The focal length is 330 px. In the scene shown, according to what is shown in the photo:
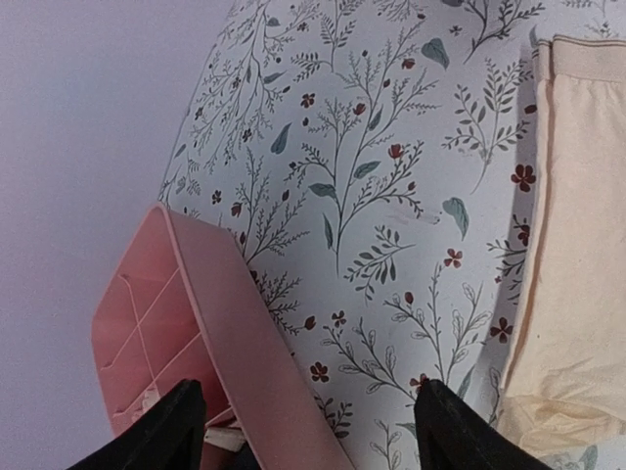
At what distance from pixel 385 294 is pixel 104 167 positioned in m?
0.374

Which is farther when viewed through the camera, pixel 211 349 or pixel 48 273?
pixel 48 273

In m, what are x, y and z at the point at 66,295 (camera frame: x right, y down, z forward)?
(-0.326, 0.086, 0.358)

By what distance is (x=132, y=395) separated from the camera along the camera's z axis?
306 mm

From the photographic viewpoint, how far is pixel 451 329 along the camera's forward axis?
187mm

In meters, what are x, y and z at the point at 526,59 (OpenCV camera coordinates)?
(0.152, -0.120, 0.179)

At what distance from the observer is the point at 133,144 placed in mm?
395

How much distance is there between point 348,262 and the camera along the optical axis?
24.1 cm

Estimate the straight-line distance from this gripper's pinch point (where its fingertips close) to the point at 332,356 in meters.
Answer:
0.147

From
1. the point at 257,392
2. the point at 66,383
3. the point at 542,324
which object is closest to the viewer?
the point at 542,324

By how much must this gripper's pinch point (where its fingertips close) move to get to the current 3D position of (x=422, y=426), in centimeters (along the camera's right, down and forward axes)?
(3.4, 0.8, -0.7)

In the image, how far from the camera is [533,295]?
0.142m

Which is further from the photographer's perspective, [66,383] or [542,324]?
[66,383]

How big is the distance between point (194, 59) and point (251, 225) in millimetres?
296

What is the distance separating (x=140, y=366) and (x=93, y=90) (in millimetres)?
339

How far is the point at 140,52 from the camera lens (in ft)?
1.193

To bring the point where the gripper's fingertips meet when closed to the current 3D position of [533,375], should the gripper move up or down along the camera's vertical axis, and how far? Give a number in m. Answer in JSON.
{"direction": "down", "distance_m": 0.023}

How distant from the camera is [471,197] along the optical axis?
0.194 meters

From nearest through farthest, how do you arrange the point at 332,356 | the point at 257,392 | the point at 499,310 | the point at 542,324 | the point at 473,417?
the point at 473,417, the point at 542,324, the point at 499,310, the point at 257,392, the point at 332,356

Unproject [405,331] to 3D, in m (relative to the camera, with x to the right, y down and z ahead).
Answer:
(0.062, 0.066, 0.205)

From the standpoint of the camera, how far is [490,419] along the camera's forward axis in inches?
6.27

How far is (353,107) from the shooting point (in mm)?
262

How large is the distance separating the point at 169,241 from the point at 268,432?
19.4 centimetres

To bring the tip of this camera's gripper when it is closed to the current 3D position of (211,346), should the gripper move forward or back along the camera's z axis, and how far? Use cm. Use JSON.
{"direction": "forward", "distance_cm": 9.9}

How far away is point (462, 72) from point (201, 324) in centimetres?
25.1

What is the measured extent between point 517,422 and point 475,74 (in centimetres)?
22.5

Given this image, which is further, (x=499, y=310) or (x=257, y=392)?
(x=257, y=392)
